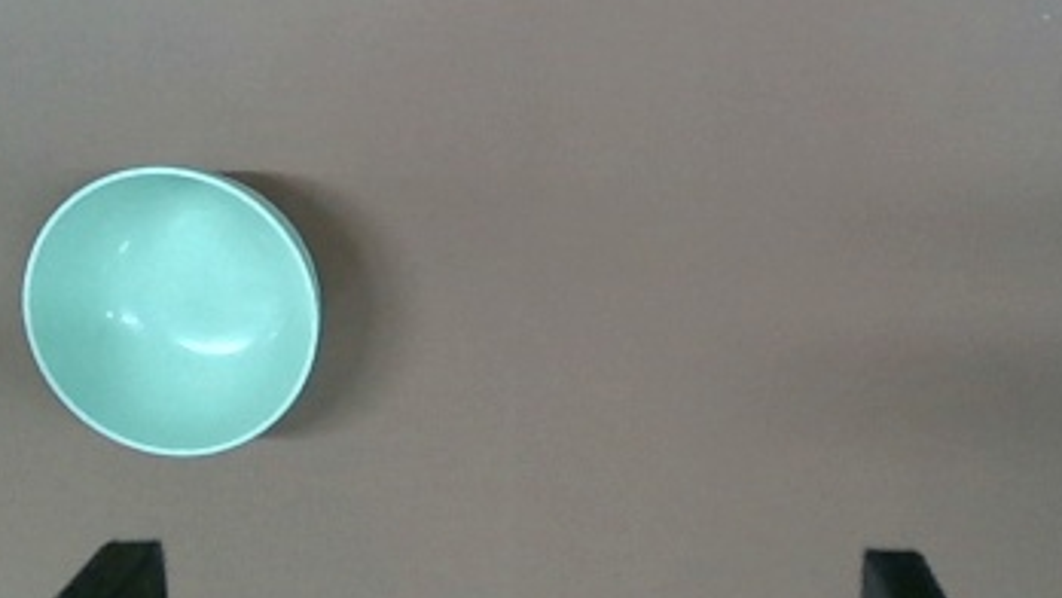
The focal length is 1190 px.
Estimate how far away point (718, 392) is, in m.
0.578
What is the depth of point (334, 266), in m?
0.578
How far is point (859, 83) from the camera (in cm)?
54.9
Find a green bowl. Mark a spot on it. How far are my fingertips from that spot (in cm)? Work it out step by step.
Where the fingertips would meet: pixel (525, 575), depth ≈ 16.4 cm
Green bowl: pixel (175, 309), depth ≈ 57.9 cm
Forward = object depth - fingertip depth = 57.9 - 16.4 = 41.5 cm
Right of the fingertips ≈ -19.9 cm
Down from the fingertips ≈ 2.1 cm
Straight-line distance = sqrt(forward^2 + right^2 + down^2) = sqrt(41.5^2 + (-19.9)^2 + 2.1^2) = 46.1 cm
